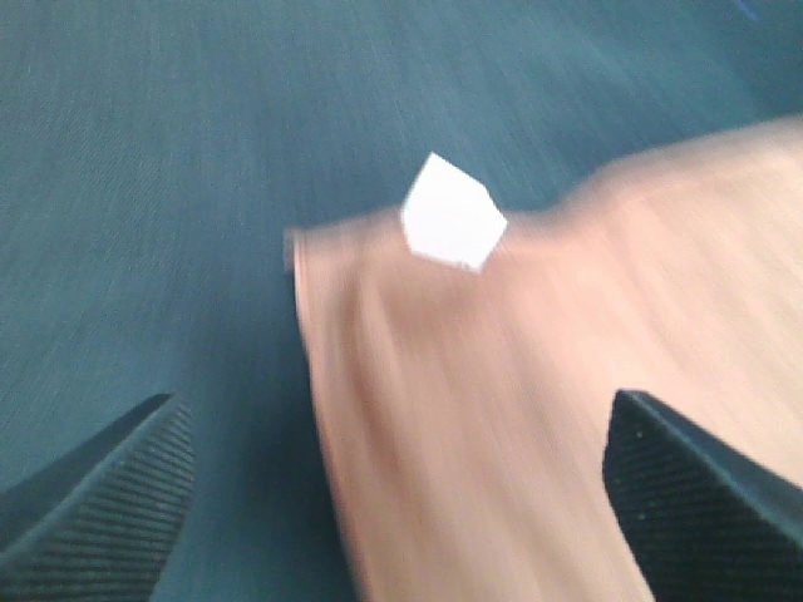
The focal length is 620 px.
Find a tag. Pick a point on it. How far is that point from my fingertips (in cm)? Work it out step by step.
Where the fingertips would meet: pixel (398, 436), depth ≈ 12.1 cm
Tag: pixel (452, 215), depth ≈ 26.8 cm
Ahead = object depth - fingertip depth = 26.8 - 12.1 = 14.7 cm
Right of the fingertips ≈ 2.3 cm
Down from the fingertips ≈ -5.7 cm
Distance = √(ahead² + right² + down²) = √(14.7² + 2.3² + (-5.7)²) = 15.9 cm
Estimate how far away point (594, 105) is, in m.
0.29
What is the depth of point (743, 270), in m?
0.26
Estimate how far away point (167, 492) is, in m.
0.11
